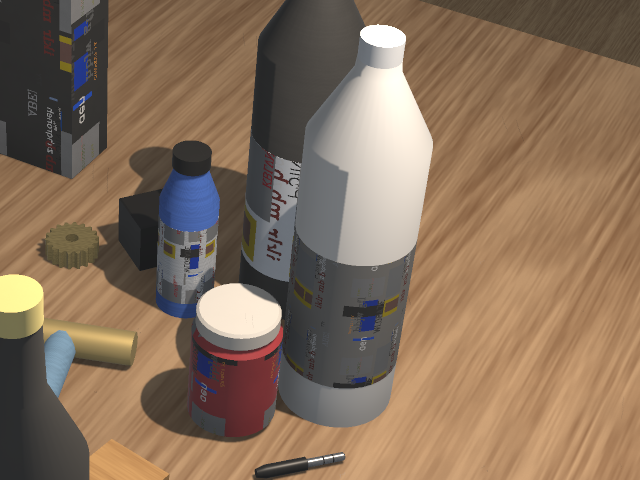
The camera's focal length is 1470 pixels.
What gripper opening do I need for the gear? (in cm) Tell me briefly.
=> Maybe 4.4cm.
What gripper opening do I need for the bottle at [187, 231]? (in cm) Tell me briefly.
=> Maybe 4.6cm.
What gripper opening do I need for the jar? (in cm) Tell me briefly.
=> Maybe 6.4cm.
